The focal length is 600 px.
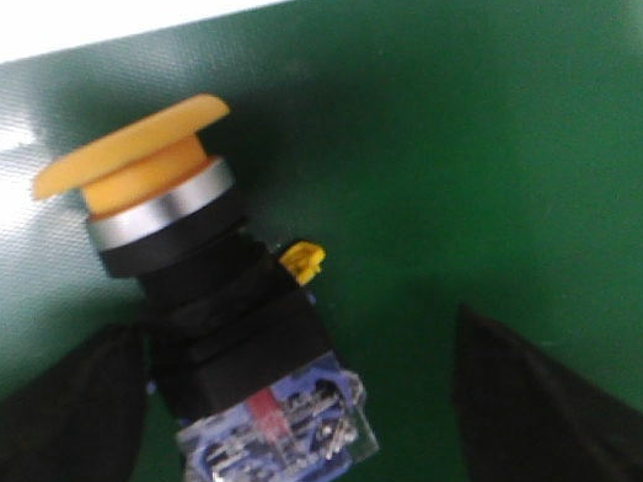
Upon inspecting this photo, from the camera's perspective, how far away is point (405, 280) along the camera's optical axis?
0.14m

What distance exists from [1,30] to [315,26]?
62 millimetres

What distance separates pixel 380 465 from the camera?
152 mm

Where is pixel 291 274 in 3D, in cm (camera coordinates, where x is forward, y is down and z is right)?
(11.9, 0.7, -0.6)

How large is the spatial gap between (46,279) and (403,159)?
0.274 feet

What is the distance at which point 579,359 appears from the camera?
0.491 ft

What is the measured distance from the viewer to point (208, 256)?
0.11 m

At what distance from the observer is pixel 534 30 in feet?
0.44

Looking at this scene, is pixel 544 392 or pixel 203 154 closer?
pixel 544 392

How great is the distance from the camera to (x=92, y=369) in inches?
3.64

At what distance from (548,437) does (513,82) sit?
8.0 centimetres

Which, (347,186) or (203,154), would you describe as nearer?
(203,154)

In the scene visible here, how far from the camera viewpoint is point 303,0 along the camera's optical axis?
0.12 m

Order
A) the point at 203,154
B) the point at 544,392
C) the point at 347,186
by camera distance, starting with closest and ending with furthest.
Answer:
the point at 544,392 → the point at 203,154 → the point at 347,186

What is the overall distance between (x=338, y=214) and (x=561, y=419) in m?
0.07

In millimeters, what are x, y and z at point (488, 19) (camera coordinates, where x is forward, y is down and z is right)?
(132, -48, 36)

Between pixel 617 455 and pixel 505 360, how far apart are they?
1.02 inches

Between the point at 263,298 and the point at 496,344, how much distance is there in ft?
0.14

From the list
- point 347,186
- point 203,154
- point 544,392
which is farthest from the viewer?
point 347,186

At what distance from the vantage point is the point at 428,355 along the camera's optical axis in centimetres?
14.6

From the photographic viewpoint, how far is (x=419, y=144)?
13.4cm

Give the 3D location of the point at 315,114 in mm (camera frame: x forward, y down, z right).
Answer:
(129, -27, -1)
